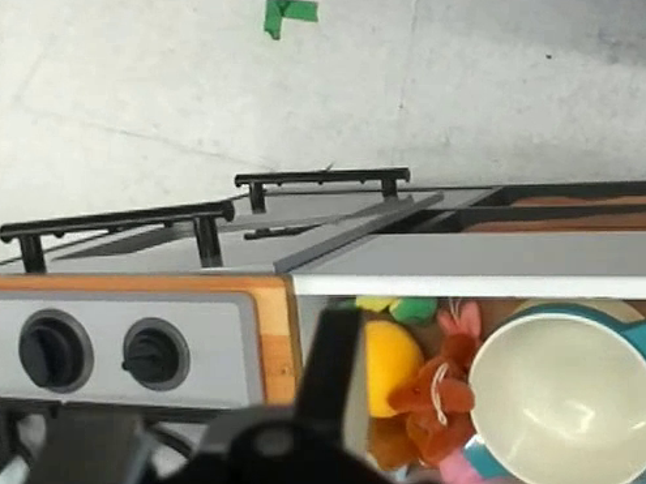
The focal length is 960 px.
The range from the camera to the point at (507, 369) is 0.61 m.
The z-distance from the camera to the point at (369, 243) is 0.74 m.
The point at (497, 239) has a depth from the camera of 0.70 m.
